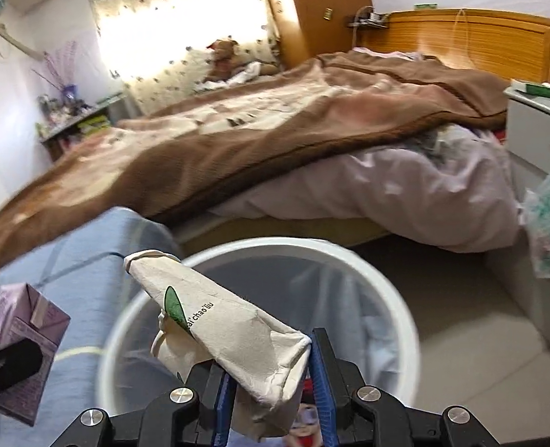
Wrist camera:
Say whether the point at [214, 51] sits closer to the lens than the point at [81, 307] does. Yes or no? No
Find the distance between the point at [508, 211] and the point at [81, 307]. Answer in meters. No need to be exact. Digits only. 0.83
In three-dimensional space, how far apart are the point at [221, 382] and the point at [214, 51], in meters? No need to be exact. Digits only. 2.73
Find how much deeper the point at [466, 370] is than the point at [221, 382] in this image. Answer in meters. No need to be exact. Digits only. 0.48
For this image, is the camera closer to the point at [508, 211] or not, when compared with the point at [262, 289]? Yes or no? No
I want to know how far the point at [79, 218] is from the camera. Answer in meters. No need to be exact. Digits only. 0.56
Can you measure the point at [466, 370] to the point at [262, 289], in meters? No need to be exact. Digits only. 0.62
